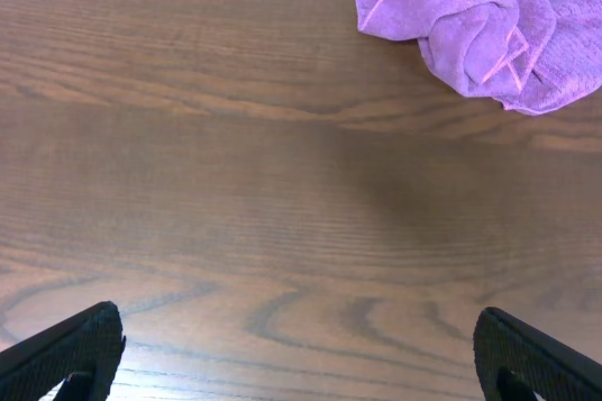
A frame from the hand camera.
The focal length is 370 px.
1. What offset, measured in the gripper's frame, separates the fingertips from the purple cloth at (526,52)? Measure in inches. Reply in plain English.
10.0 in right, 2.2 in up and 14.3 in forward, gripper frame.
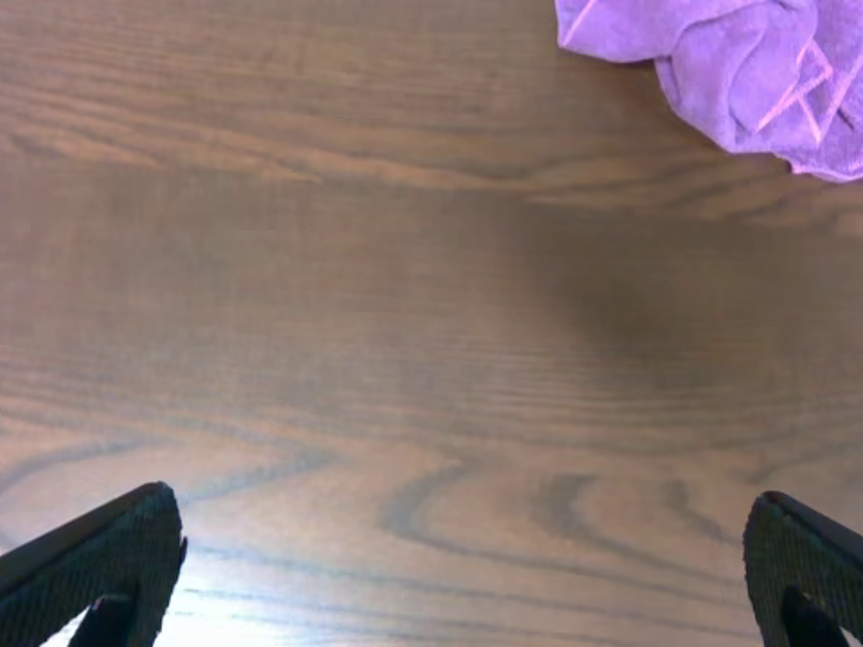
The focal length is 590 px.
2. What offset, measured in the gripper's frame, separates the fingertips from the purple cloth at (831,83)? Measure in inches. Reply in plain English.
10.1 in right, 2.2 in up and 14.3 in forward, gripper frame.
